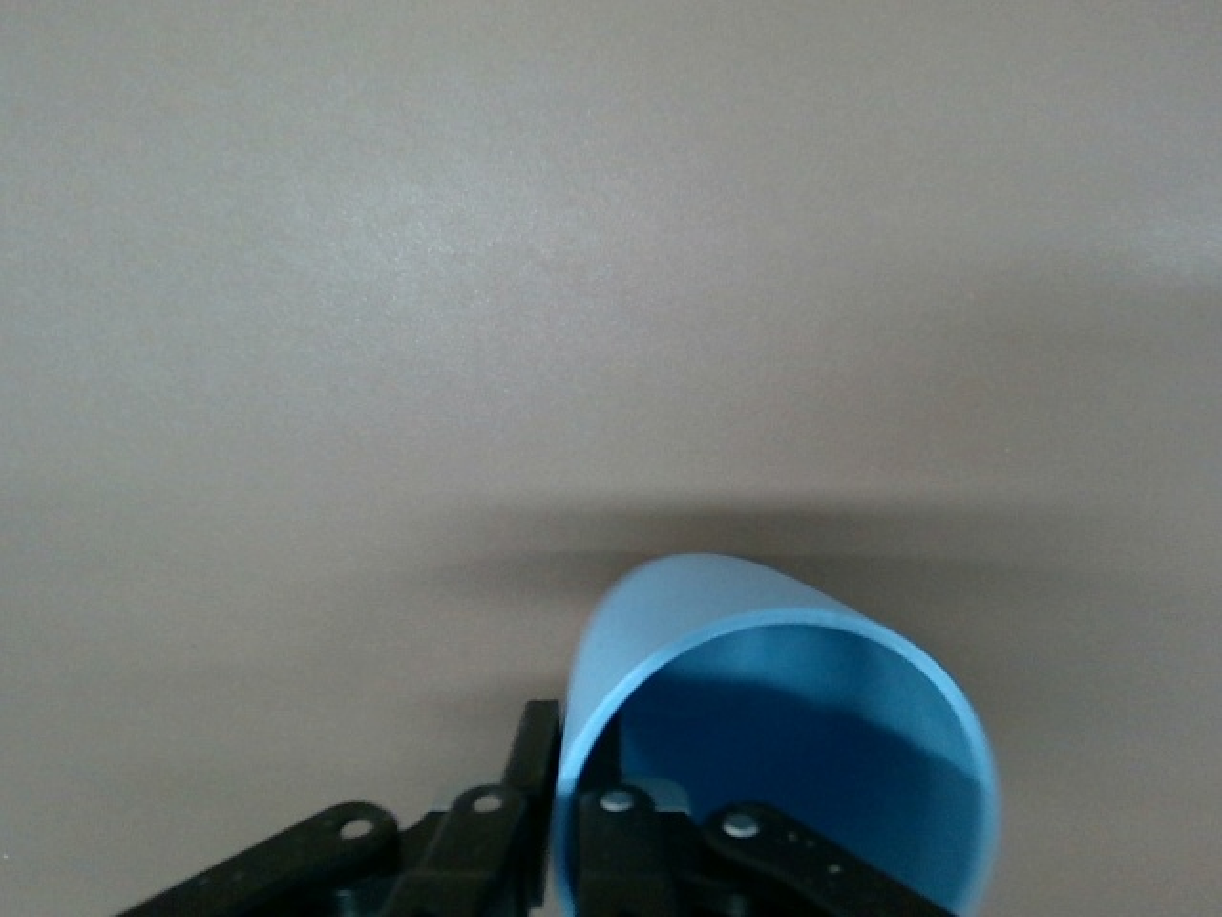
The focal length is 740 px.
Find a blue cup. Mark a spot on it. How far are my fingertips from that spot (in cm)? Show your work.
Where the fingertips would meet: at (570, 746), depth ≈ 16.4 cm
Blue cup: at (753, 688), depth ≈ 21.0 cm
Ahead = object depth - fingertip depth = 21.0 - 16.4 = 4.6 cm
Right of the fingertips ≈ 4.9 cm
Down from the fingertips ≈ 0.1 cm
Straight-line distance = √(ahead² + right² + down²) = √(4.6² + 4.9² + 0.1²) = 6.7 cm
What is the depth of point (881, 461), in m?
0.235
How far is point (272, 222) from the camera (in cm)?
21.9
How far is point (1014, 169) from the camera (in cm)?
21.9
